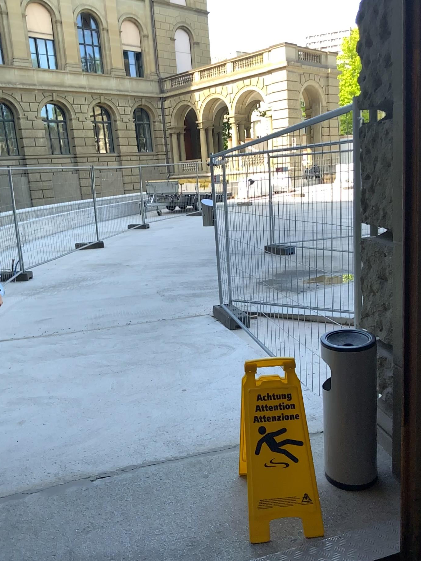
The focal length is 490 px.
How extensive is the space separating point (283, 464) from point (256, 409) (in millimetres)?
227

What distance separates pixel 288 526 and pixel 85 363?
9.08ft

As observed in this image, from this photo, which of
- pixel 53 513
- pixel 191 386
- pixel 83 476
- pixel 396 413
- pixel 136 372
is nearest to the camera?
pixel 396 413

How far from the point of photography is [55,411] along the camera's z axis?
10.3 ft

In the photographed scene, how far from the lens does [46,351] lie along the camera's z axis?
4762 mm

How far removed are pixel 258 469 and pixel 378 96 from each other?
1.48 meters

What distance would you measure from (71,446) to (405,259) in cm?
200

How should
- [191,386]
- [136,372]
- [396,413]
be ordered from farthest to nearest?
[136,372], [191,386], [396,413]

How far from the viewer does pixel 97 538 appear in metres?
1.88

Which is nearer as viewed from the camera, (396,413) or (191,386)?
(396,413)

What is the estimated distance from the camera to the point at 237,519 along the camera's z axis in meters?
1.91

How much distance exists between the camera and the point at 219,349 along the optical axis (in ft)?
14.1

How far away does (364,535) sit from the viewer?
70.4 inches

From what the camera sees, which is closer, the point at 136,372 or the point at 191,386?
the point at 191,386

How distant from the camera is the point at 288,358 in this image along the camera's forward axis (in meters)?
1.92

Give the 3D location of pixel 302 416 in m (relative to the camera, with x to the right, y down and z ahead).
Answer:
(0.35, 0.52, 1.89)

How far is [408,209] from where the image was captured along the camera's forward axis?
139cm

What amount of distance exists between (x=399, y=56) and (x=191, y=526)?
1.77m

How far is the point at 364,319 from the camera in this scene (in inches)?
96.9

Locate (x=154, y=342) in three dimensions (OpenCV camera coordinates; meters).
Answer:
(-0.54, 0.60, 4.77)

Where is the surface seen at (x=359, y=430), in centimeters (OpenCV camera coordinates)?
(61, 61, 199)

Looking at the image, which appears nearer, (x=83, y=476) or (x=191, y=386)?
(x=83, y=476)

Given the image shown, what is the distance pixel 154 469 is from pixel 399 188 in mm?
1645
